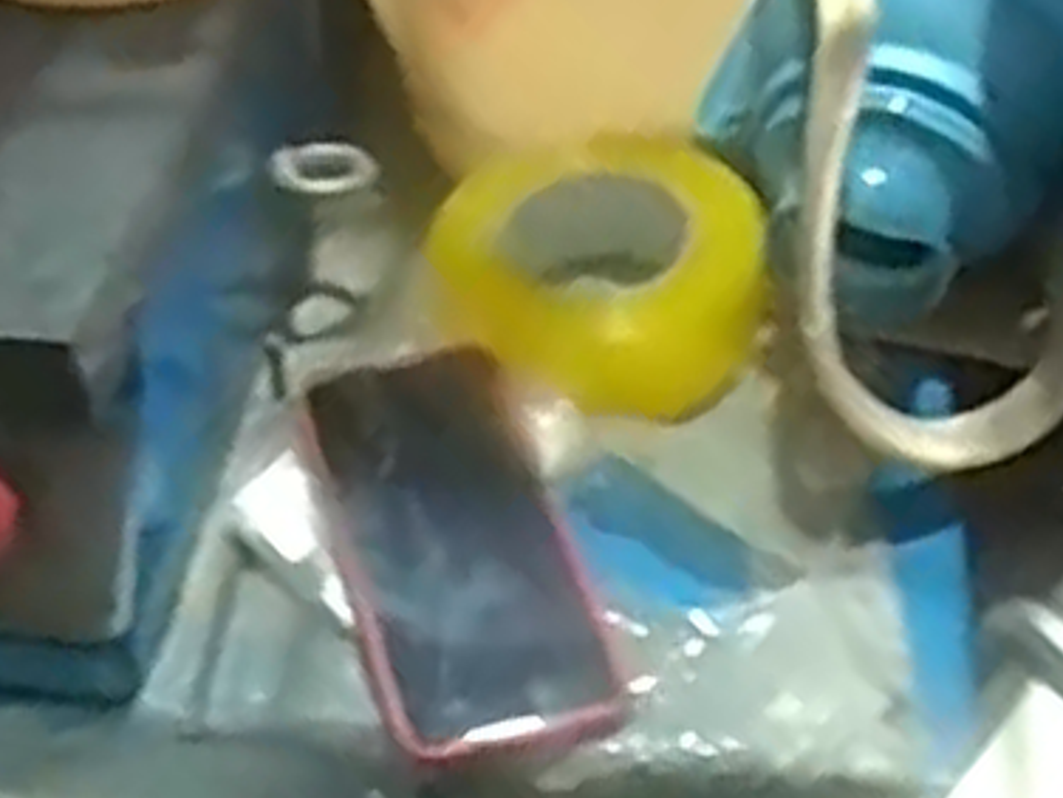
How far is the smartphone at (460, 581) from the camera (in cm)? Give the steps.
Edges: (391, 362), (522, 758)
Actual span parallel to the image plane ~ 14.8 cm
Apparent span = sqrt((522 - 391)**2 + (758 - 362)**2) = 417 px
Focal length ~ 1880 px
Distance from the camera = focal length * actual span / apparent span = 1880 * 14.8 / 417 = 66.7 cm
